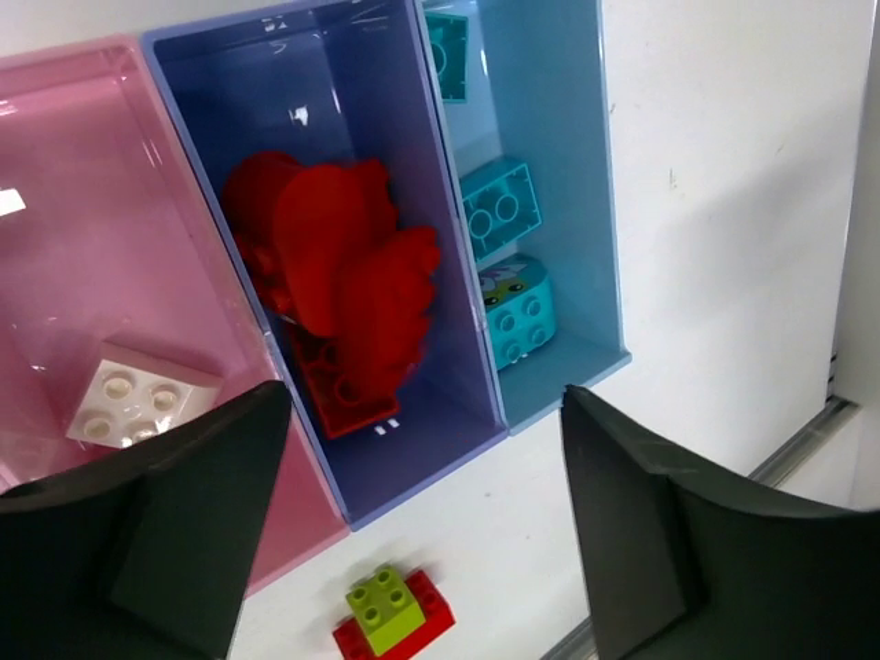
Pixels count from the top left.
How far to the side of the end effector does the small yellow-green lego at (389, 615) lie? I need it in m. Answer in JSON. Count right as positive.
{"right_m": -0.021}
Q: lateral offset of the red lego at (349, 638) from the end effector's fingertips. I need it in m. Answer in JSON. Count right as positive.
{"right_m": -0.045}
